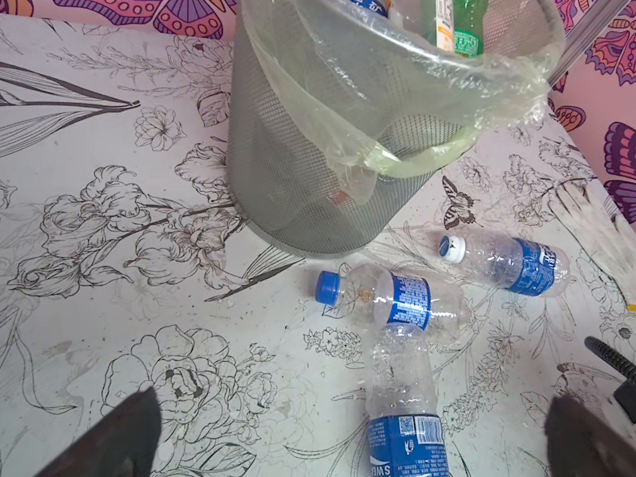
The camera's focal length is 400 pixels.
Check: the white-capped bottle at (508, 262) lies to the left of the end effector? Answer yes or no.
no

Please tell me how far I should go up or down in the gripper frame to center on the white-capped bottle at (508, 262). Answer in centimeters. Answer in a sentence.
For the arm to point straight at the white-capped bottle at (508, 262), its up/down shift in the gripper's frame is 20.4 centimeters down.

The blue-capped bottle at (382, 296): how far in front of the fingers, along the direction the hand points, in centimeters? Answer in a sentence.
Ignoring sideways offset, the blue-capped bottle at (382, 296) is ahead of the fingertips along the approach axis by 25.0 centimeters.

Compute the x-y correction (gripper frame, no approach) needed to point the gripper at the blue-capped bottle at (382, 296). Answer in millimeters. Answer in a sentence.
To line the gripper up with the blue-capped bottle at (382, 296) in its own frame, it should move 28 millimeters to the right and 180 millimeters down.

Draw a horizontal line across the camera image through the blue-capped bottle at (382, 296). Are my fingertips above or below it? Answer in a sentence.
In the camera image, the fingertips are below the blue-capped bottle at (382, 296).

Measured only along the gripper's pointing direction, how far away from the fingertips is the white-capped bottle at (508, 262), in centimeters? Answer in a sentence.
In the pointing direction, the distance still to close between the jaws and the white-capped bottle at (508, 262) is 33.7 centimeters.

